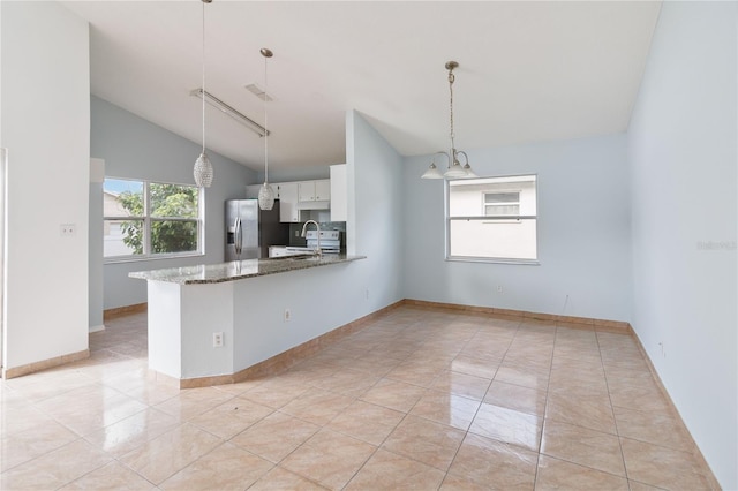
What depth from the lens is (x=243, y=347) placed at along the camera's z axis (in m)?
3.05

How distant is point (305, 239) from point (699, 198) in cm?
568

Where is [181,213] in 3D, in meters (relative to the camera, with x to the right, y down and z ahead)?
(-3.27, -0.55, 6.25)

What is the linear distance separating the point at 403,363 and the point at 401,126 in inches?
121

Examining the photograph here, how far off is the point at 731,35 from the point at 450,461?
7.71 feet

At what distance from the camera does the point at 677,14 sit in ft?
7.06

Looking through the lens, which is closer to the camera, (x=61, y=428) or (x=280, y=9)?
(x=61, y=428)

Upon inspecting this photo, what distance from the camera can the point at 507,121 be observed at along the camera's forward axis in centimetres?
441

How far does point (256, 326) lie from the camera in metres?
3.16

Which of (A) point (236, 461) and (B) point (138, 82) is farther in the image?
(B) point (138, 82)

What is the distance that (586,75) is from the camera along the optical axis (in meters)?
3.34

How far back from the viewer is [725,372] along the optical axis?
1.61 m

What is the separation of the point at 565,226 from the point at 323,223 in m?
3.77

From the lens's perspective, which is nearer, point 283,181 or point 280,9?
point 280,9

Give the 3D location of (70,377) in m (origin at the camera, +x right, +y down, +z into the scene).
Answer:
(-2.56, 1.13, 3.07)

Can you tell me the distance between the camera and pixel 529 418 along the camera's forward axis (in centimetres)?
240

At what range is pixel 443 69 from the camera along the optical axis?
11.3 ft

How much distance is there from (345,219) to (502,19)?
2812 mm

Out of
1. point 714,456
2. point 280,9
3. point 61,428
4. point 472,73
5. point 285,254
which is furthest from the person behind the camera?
point 285,254

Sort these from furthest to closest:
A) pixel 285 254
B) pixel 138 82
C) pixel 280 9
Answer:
pixel 285 254, pixel 138 82, pixel 280 9

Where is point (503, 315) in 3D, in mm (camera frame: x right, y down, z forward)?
(1973, 1025, 5258)

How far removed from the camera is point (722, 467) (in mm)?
1651

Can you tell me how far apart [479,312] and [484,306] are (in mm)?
137
